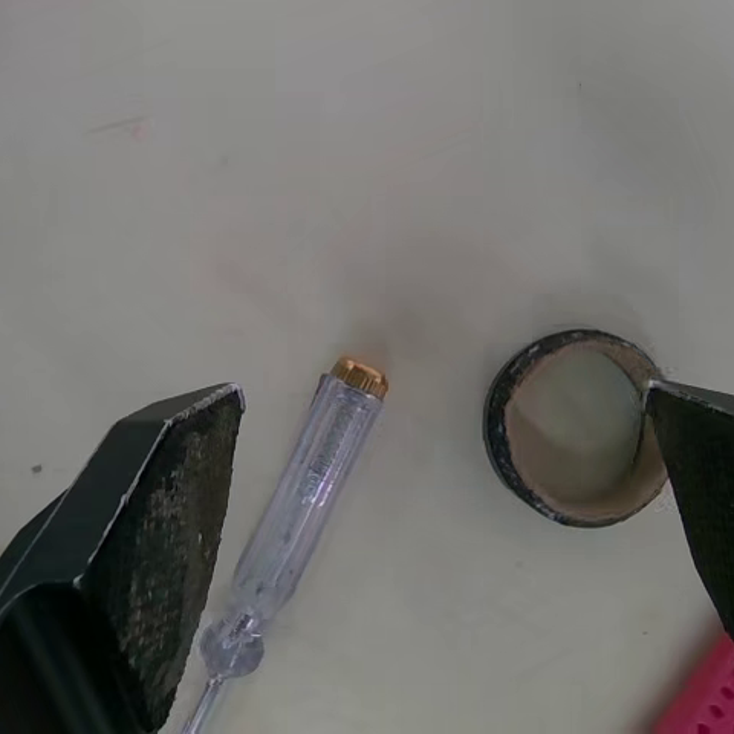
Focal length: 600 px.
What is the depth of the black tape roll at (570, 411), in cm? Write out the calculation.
Physical span ≈ 4.1 cm
Edges: (565, 331), (579, 526)
Span in pixels = √((579 − 565)² + (526 − 331)²) = 196 px
Depth = focal length × physical span ÷ span in pixels = 600 × 4.1 ÷ 196 = 12.6 cm
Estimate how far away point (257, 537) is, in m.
0.12
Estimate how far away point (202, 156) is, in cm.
12.5
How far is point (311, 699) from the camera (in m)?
0.12
